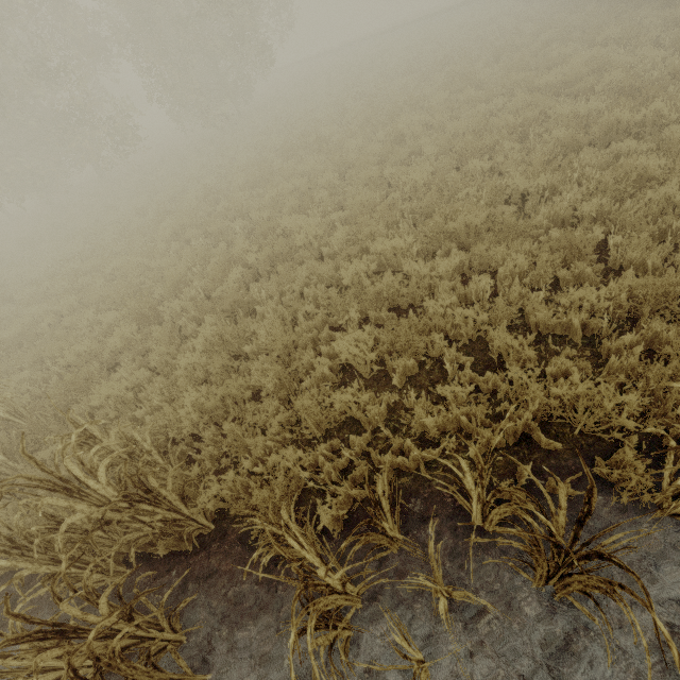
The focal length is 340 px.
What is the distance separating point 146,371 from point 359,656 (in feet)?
17.5

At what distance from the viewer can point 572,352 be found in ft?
13.1

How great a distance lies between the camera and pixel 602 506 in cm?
298

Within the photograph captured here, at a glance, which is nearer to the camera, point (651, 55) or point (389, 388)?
point (389, 388)

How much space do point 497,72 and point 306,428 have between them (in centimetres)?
1540

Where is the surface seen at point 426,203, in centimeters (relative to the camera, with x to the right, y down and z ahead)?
(176, -277, 689)

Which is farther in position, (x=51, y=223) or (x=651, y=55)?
(x=51, y=223)

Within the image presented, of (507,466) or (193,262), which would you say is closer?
(507,466)

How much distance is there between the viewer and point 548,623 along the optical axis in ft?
8.61

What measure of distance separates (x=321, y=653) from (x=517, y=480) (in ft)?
7.33

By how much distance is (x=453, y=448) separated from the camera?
3695 millimetres

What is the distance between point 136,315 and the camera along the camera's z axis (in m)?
7.18

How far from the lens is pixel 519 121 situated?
26.5 ft

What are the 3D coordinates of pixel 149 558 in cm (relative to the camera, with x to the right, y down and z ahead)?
(-219, 251, 391)

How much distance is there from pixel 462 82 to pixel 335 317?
11560 millimetres

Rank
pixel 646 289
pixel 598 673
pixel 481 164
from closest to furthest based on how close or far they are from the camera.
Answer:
pixel 598 673, pixel 646 289, pixel 481 164

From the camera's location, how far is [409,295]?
5352 mm

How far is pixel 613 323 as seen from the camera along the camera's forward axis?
12.8 ft

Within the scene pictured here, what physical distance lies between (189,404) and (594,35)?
1603 centimetres

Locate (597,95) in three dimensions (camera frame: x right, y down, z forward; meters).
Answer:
(6.15, -5.84, 8.11)

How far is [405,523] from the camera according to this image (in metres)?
3.36

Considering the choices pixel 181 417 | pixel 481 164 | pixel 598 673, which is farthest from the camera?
pixel 481 164
